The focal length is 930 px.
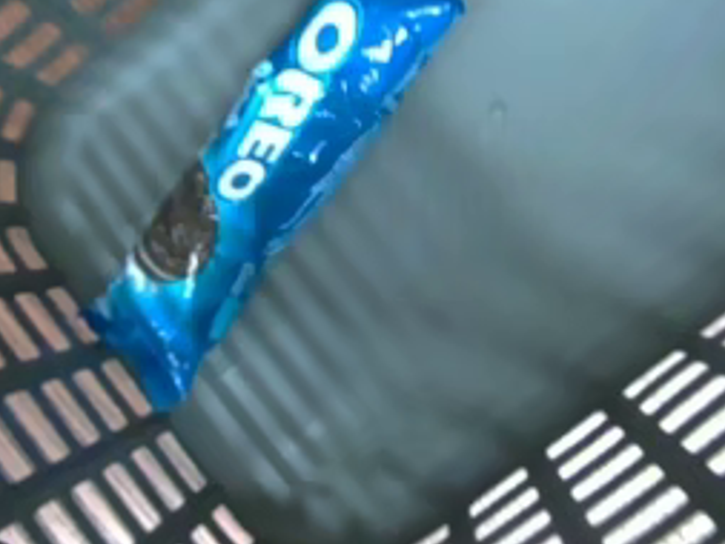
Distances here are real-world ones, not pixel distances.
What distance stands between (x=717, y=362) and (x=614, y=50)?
13.4 centimetres

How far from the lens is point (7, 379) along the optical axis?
296mm

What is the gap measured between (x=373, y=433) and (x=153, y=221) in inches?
4.76

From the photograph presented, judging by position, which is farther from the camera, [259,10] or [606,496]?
[259,10]

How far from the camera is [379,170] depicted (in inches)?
14.88

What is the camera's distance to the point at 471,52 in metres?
0.375

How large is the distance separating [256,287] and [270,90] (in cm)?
8.3

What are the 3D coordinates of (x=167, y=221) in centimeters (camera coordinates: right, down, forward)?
(-7.2, -1.9, 34.7)

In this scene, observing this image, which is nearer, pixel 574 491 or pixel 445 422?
pixel 574 491

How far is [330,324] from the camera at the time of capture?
0.379 meters

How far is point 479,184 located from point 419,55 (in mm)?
58

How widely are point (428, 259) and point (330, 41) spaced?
0.094 m

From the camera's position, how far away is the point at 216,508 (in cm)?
35.8

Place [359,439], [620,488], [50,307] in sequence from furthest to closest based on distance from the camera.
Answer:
[359,439] > [50,307] > [620,488]

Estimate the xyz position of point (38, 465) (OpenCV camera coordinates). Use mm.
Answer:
(-97, 58, 281)

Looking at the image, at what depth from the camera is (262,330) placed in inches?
15.05

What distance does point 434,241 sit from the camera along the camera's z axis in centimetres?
37.5

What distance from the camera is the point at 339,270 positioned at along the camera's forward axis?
379 mm

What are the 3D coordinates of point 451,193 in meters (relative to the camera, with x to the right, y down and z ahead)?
(0.036, -0.032, 0.375)

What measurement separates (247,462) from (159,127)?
142 millimetres

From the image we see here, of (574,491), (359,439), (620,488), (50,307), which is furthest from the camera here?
(359,439)

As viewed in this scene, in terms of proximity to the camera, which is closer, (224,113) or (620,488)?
(620,488)

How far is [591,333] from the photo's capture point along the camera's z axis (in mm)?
367
